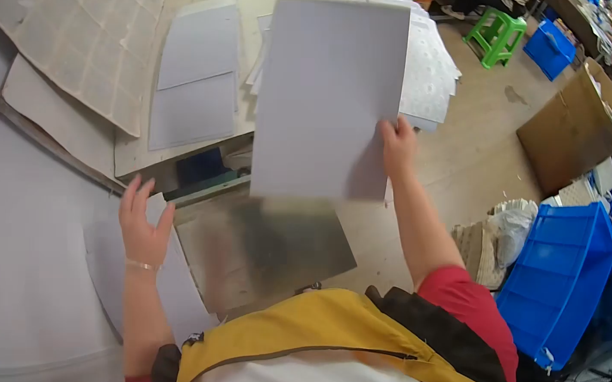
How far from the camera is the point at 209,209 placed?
21.99 inches

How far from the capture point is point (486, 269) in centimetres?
99.4

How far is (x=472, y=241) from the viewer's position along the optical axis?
114.1cm

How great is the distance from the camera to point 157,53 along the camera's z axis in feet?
2.53

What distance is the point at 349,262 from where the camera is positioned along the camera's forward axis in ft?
1.77

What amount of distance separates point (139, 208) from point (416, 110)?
0.78m

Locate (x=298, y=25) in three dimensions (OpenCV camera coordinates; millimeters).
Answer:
(-22, -399, 551)

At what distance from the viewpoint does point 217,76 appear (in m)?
0.70

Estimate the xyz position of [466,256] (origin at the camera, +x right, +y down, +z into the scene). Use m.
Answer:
(0.841, 0.373, 1.185)

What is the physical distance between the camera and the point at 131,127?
63.2cm

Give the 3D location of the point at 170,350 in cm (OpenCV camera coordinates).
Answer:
(-18.2, 22.2, 27.5)

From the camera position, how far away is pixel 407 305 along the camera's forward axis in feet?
0.81

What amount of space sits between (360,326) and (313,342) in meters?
0.05

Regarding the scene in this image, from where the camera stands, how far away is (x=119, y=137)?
0.66 metres
